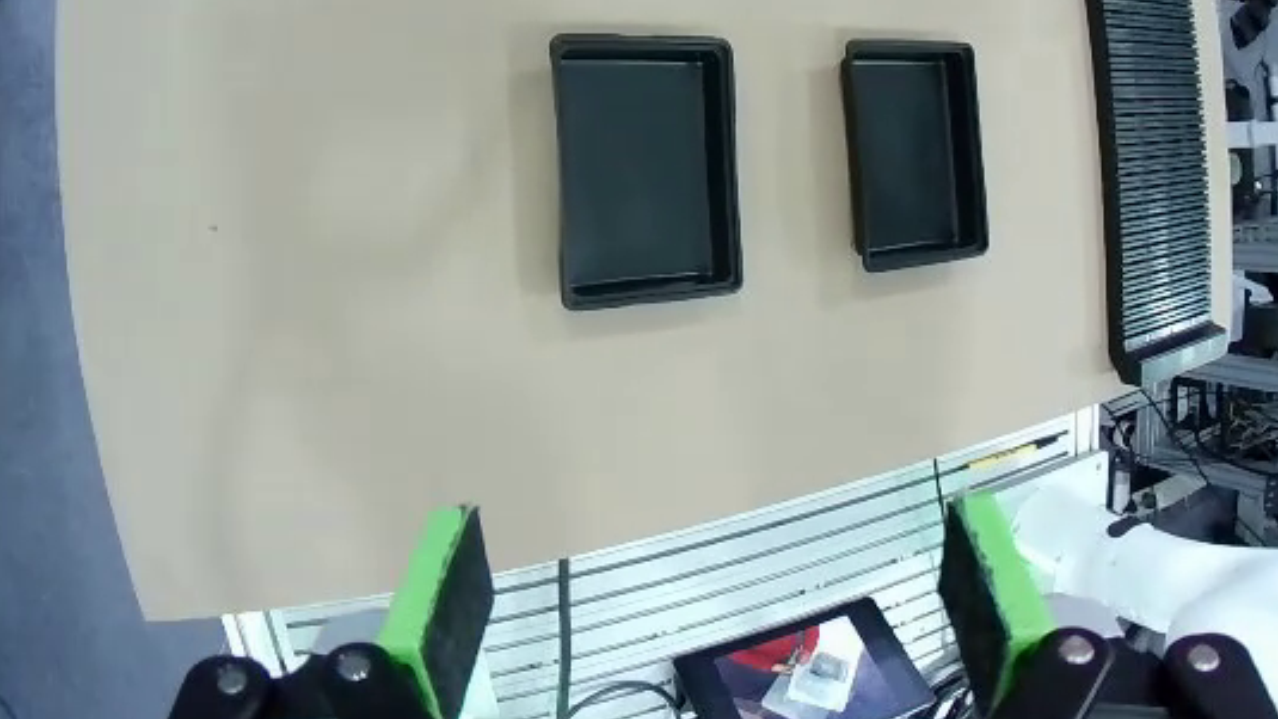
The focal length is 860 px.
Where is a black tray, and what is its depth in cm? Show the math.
Position in the image: (643, 101)
Edge pixels: (640, 35), (651, 300)
Size in the image = sqrt((651 - 640)^2 + (300 - 35)^2) = 265 px
True size ≈ 19.1 cm
Depth = focal length * true size / size in the image = 860 * 19.1 / 265 = 62.0 cm
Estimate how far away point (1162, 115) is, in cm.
86.0
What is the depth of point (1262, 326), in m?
1.888
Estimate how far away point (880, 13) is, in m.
0.716
